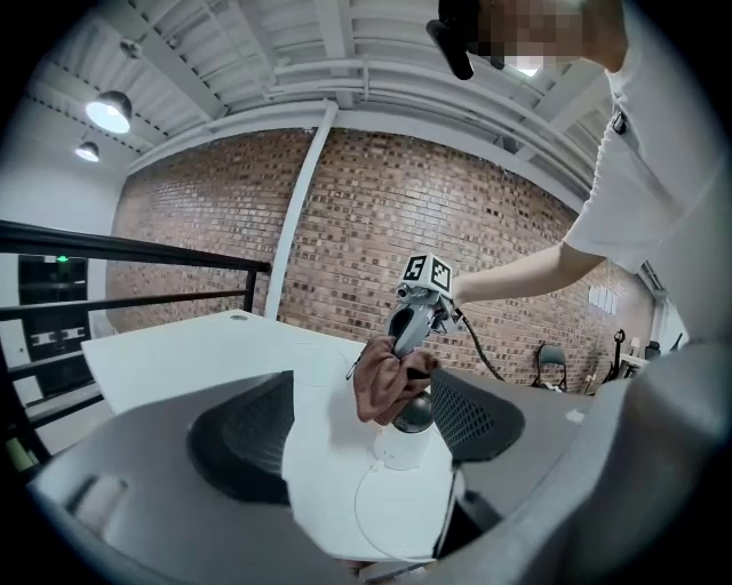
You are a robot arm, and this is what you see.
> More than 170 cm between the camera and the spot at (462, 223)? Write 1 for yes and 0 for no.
0
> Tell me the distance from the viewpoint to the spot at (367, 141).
125.3 cm
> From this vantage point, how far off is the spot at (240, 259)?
97.2 cm
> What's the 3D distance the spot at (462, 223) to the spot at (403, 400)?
144.7 cm
